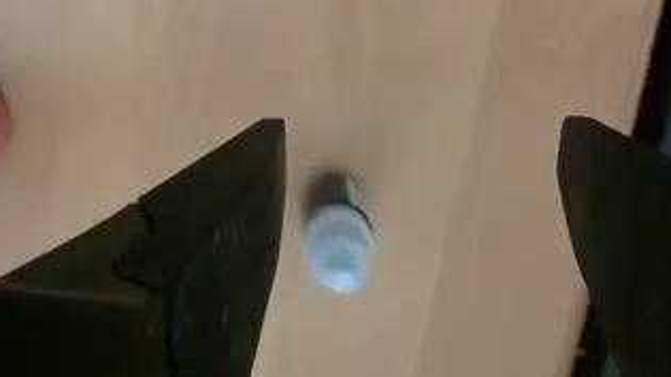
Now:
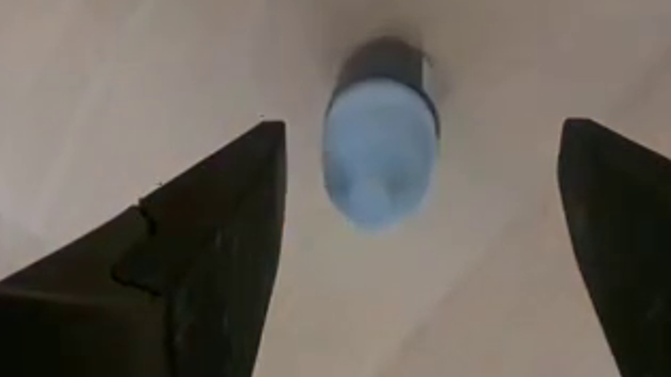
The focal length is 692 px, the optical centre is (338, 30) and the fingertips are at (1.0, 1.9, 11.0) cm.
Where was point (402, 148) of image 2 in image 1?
[351, 244]
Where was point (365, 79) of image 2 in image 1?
[317, 208]
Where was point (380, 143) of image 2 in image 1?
[338, 245]
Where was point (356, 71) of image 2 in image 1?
[313, 203]
